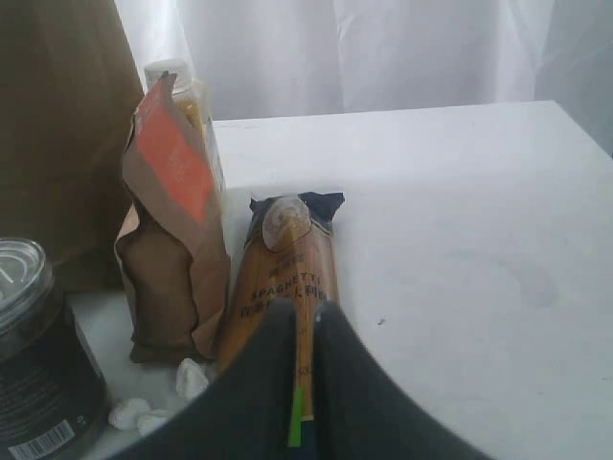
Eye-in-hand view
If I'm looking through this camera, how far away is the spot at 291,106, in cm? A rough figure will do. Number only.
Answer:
77
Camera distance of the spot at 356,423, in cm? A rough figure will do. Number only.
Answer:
7
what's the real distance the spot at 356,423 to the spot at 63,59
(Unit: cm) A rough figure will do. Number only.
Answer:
35
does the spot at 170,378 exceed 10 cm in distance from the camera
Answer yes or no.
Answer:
Yes.
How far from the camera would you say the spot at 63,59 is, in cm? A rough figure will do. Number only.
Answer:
34
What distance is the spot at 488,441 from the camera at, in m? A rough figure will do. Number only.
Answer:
0.27
